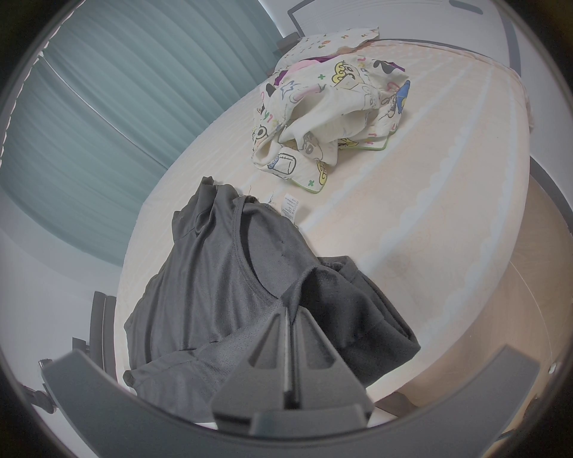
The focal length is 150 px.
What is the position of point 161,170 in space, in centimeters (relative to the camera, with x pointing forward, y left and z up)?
(120.1, 122.5, 57.7)

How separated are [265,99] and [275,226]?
0.717 feet

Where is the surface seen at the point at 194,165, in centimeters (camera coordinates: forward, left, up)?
(53.4, 36.7, 25.8)

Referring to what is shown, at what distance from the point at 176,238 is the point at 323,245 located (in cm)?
30.2

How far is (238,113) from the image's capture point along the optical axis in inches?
24.42

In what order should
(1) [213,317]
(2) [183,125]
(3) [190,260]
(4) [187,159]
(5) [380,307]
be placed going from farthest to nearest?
(2) [183,125] → (4) [187,159] → (3) [190,260] → (1) [213,317] → (5) [380,307]

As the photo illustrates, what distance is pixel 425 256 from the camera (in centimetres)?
9.9

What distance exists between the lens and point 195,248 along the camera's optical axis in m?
0.226

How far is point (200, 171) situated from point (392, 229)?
20.89 inches

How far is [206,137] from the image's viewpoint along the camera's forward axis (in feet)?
2.354

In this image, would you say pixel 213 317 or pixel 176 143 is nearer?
pixel 213 317

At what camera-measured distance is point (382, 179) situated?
0.148 meters

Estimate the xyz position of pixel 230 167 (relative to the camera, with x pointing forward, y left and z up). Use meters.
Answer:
(0.332, 0.131, 0.144)

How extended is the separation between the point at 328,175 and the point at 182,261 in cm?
27.8

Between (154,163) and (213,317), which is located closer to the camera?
(213,317)

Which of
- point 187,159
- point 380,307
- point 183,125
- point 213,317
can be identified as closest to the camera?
point 380,307

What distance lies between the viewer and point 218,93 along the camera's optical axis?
40.21 inches

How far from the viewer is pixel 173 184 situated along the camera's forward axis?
1.944 ft

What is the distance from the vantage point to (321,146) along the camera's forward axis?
0.502 ft

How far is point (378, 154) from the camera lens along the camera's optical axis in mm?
166

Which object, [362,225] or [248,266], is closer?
[362,225]

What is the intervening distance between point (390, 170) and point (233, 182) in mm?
265

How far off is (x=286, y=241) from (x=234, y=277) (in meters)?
0.075
